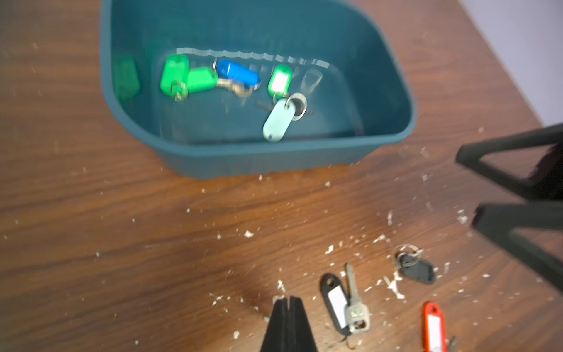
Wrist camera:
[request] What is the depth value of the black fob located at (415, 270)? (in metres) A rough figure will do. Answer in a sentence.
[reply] Measured from the camera, the black fob located at (415, 270) is 0.21 m away.
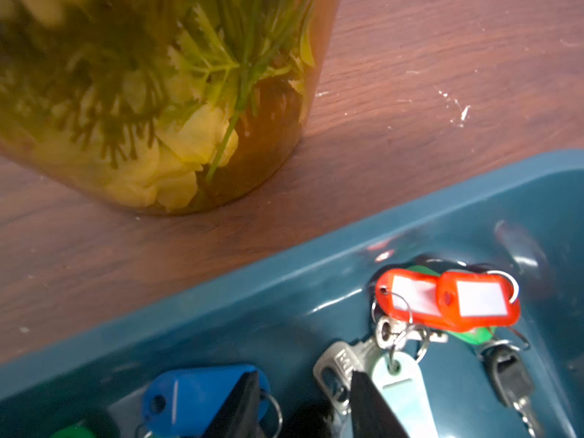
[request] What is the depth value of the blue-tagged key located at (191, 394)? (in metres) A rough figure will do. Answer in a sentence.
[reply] Measured from the camera, the blue-tagged key located at (191, 394) is 0.09 m away.
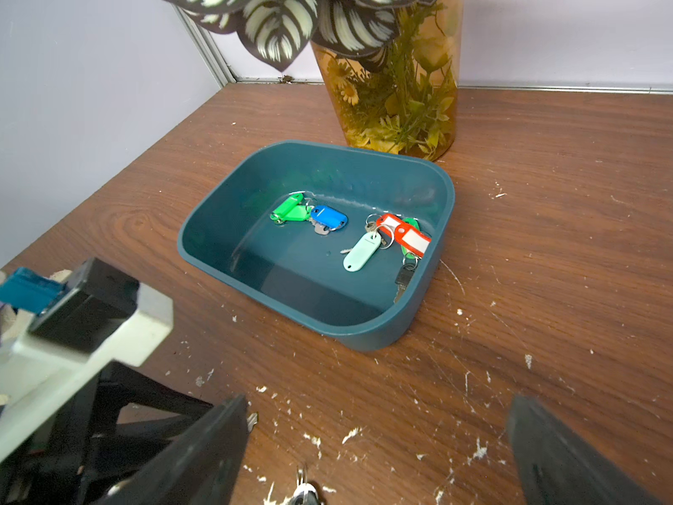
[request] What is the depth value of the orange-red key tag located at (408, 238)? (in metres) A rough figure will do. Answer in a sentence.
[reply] Measured from the camera, the orange-red key tag located at (408, 238) is 0.28 m away.
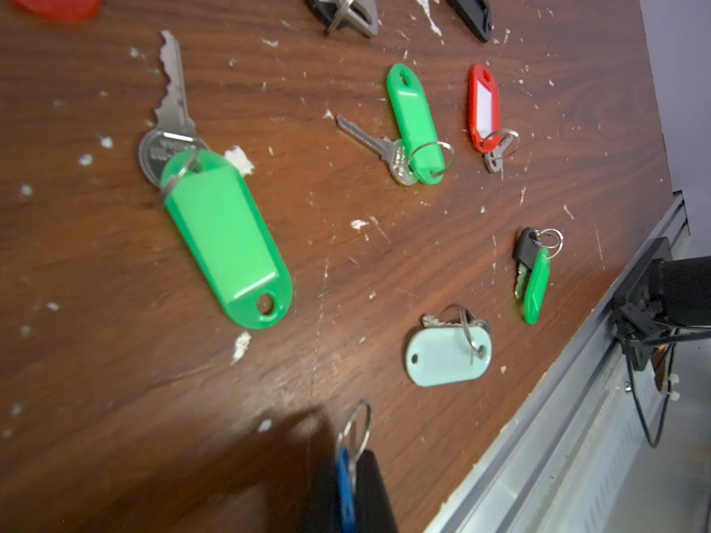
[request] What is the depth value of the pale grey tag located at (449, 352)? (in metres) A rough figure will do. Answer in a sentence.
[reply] Measured from the camera, the pale grey tag located at (449, 352) is 0.13 m away.
